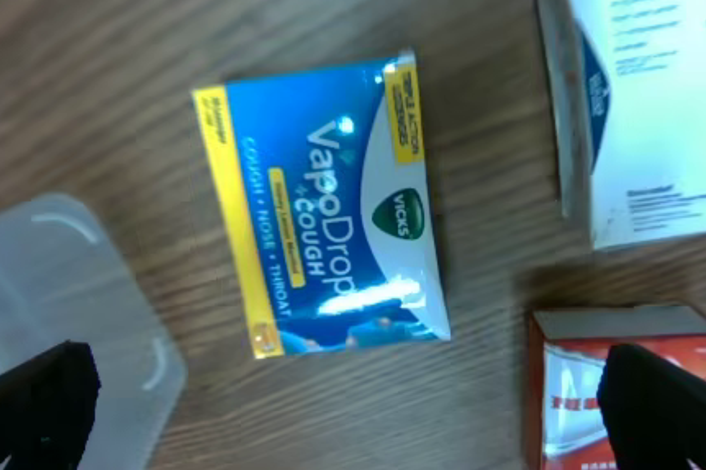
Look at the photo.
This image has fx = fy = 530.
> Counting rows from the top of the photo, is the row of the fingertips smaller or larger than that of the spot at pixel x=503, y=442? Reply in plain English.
The row number is smaller for the fingertips.
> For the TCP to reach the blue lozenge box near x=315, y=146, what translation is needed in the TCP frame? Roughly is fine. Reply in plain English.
Getting the fingertips onto the blue lozenge box near x=315, y=146 requires moving 1 cm left, 0 cm up and 10 cm forward.
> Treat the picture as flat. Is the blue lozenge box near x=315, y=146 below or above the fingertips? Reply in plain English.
In the picture, the blue lozenge box near x=315, y=146 is above the fingertips.
